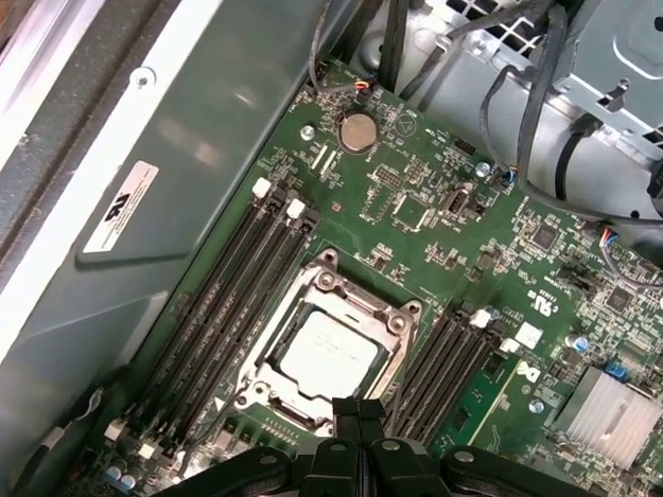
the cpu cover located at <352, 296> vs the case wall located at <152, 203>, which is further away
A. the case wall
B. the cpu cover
B.

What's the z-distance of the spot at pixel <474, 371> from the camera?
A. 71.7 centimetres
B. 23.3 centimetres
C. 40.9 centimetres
B.

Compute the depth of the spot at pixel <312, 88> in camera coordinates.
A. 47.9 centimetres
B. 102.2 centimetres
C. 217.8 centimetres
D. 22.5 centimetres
D.

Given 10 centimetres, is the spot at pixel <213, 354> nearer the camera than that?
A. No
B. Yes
A.

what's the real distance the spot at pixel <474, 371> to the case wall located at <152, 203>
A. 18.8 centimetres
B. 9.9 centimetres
A.

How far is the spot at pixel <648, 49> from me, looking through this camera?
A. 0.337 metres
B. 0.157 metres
B.

